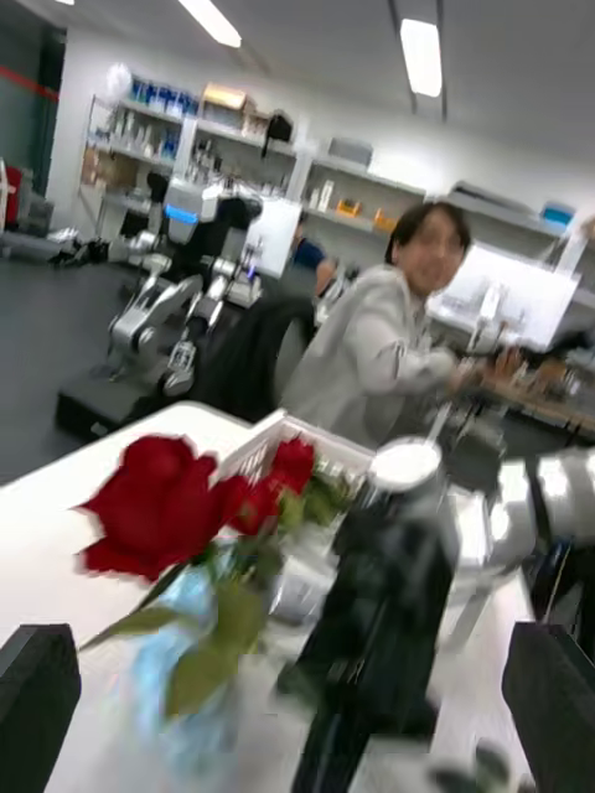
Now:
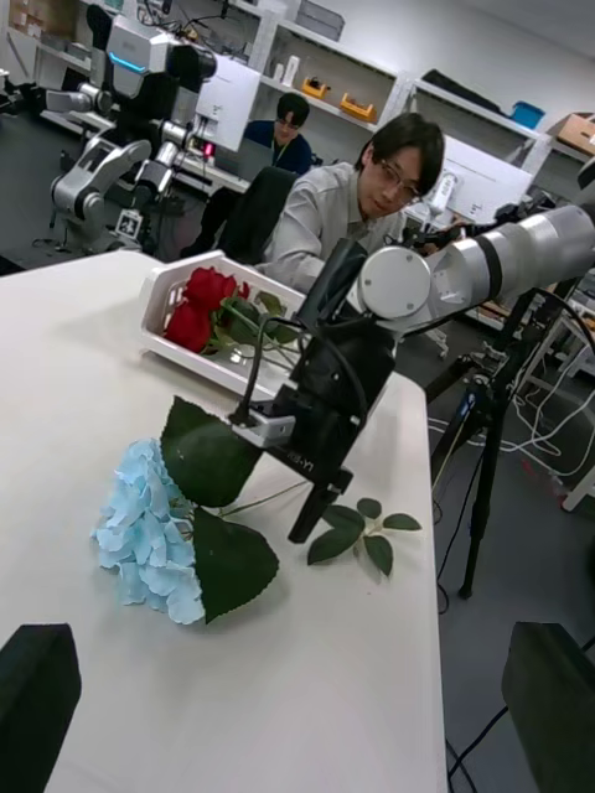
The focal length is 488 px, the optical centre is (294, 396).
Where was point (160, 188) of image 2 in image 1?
[211, 322]
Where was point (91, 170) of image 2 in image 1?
[147, 307]
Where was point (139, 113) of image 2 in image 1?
[191, 254]
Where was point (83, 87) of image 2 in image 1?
[142, 236]
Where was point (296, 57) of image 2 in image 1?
[330, 182]
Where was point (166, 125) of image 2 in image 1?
[217, 263]
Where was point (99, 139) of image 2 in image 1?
[155, 279]
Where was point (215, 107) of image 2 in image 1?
[260, 238]
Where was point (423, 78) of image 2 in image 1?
[451, 191]
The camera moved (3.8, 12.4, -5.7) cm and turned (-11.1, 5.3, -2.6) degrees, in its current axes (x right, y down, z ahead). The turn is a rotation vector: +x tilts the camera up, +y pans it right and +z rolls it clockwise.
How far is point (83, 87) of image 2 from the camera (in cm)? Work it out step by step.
Same point in image 1: (142, 236)
Lens distortion: too large to triangulate
Estimated depth ≈ 204.4 cm
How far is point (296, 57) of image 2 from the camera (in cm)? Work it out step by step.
Same point in image 1: (330, 182)
Lens distortion: too large to triangulate
Estimated depth ≈ 498.8 cm
